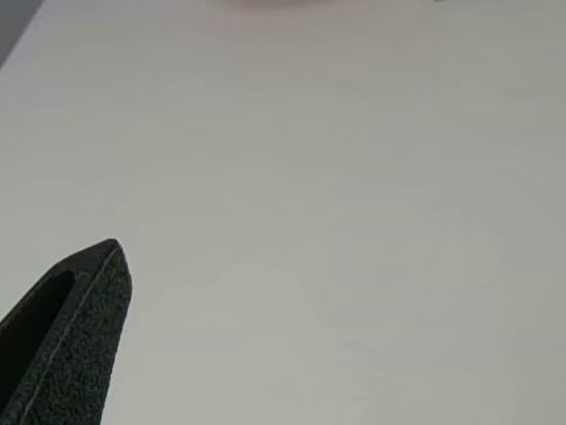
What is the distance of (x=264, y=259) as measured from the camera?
34.0 cm

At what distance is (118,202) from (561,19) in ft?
0.74

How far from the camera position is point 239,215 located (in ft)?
1.20

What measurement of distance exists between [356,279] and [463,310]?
1.81 inches

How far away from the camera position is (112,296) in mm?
118

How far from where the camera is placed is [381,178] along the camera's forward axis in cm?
35.6

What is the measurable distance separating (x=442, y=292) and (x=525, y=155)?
0.261 feet

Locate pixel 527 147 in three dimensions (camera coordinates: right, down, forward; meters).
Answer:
(0.101, -0.027, 0.344)

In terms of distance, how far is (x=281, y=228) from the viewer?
13.83 inches

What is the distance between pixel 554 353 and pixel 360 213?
4.26 inches

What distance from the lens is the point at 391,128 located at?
1.255 ft

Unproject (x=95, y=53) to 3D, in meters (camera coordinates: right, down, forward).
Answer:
(-0.106, -0.091, 0.528)

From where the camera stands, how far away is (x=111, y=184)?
16.39 inches

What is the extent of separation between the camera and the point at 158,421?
29.2 cm

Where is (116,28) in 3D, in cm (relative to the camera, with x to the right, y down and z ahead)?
(-9.8, -11.0, 54.9)

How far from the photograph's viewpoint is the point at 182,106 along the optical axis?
1.481ft
